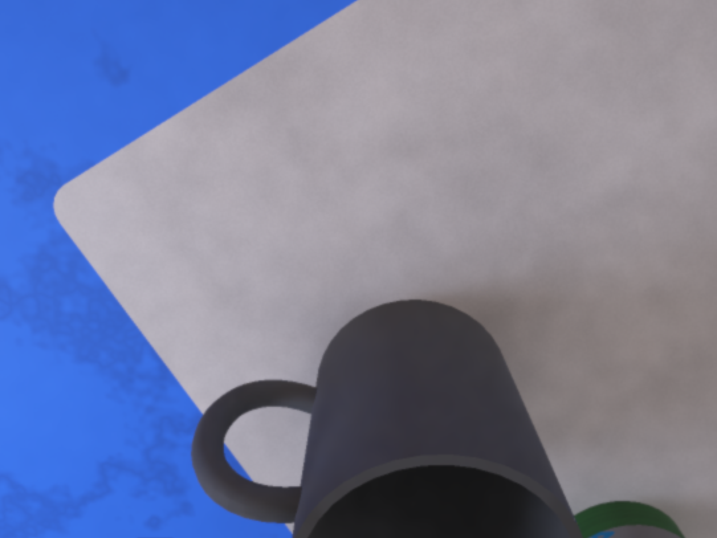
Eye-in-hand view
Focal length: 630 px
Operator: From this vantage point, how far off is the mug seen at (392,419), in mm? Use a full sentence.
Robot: From where the picture was taken, the mug seen at (392,419) is about 173 millimeters away.
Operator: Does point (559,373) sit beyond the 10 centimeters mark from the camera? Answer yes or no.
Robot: yes
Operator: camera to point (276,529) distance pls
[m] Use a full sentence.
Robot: Measured from the camera, point (276,529) is 0.289 meters away.
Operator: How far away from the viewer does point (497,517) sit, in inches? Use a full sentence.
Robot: The z-distance from the camera to point (497,517) is 8.9 inches.
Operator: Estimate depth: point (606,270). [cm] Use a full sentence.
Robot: The z-distance from the camera to point (606,270) is 24.6 centimeters.
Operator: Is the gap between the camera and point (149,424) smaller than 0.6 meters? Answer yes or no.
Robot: yes
